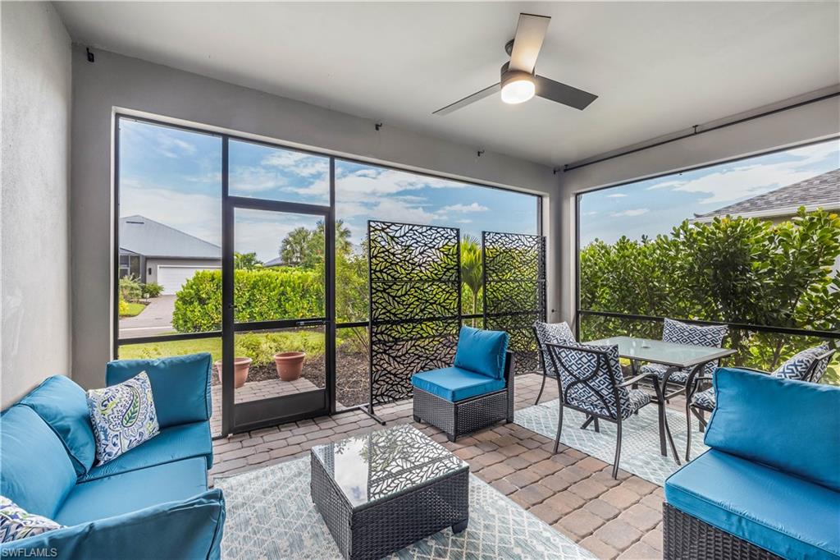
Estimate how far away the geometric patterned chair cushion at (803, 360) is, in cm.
225.6
